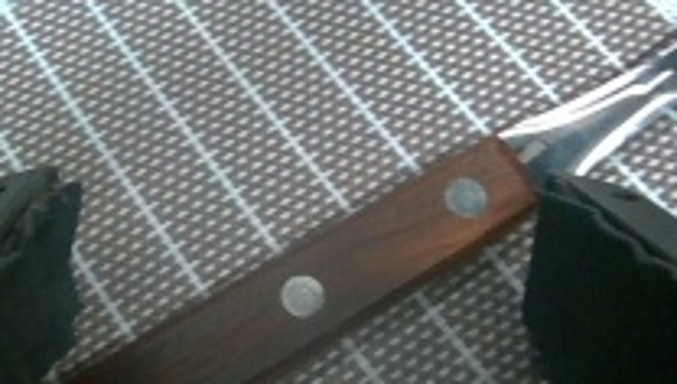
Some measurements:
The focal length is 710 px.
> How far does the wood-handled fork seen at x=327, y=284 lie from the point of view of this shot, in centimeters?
About 10.1 centimeters.
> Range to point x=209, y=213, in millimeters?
109 millimeters, roughly.
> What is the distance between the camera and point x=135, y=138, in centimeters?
I'd estimate 11.3 centimeters.
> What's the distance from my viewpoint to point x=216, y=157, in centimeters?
It's roughly 11.3 centimeters from the lens.
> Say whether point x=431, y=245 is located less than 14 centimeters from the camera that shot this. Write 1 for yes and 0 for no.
1
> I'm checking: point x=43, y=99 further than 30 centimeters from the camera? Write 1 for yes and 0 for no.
0
